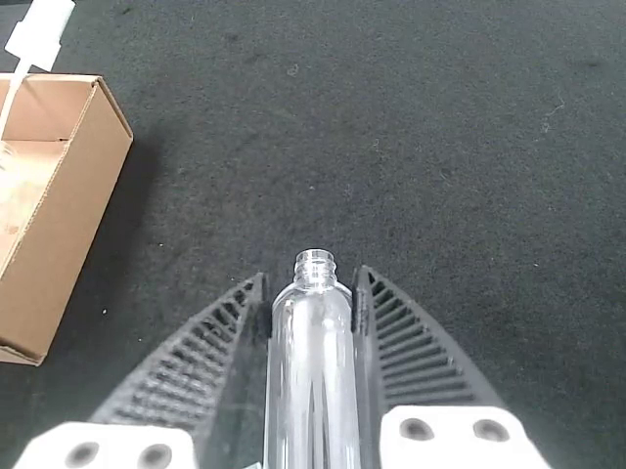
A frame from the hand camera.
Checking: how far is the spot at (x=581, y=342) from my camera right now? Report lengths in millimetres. Roughly 201 millimetres from the viewpoint.
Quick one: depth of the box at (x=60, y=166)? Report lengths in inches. The box at (x=60, y=166) sits about 9.0 inches away.
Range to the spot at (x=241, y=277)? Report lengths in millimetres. Maybe 241 millimetres.
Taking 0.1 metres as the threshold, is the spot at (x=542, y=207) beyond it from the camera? yes
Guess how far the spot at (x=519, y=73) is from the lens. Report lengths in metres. 0.297 metres or so.
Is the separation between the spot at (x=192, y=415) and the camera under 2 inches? no
